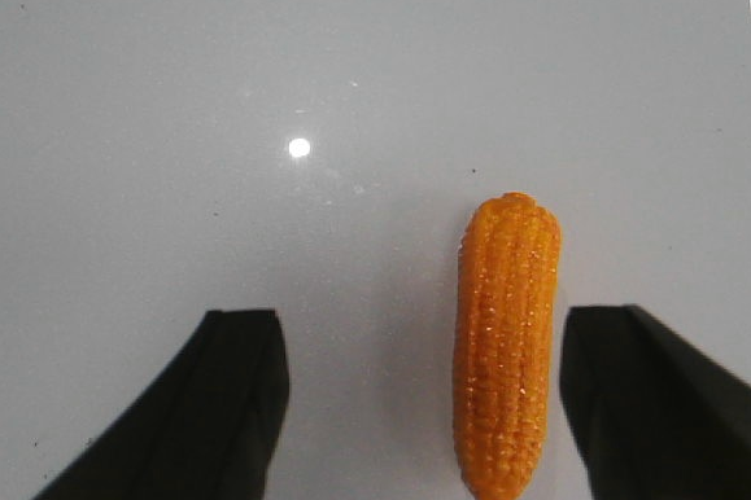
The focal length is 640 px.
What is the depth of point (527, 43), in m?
0.400
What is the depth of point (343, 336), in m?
0.312
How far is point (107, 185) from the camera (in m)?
0.348
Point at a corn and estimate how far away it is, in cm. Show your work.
Pixel: (509, 254)
Endpoints: (454, 347), (549, 355)
Span in pixels = √((549 - 454)² + (355 - 347)²) = 95 px
True span ≈ 4.0 cm
Distance = focal length · true span / span in pixels = 640 · 4.0 / 95 = 26.9 cm
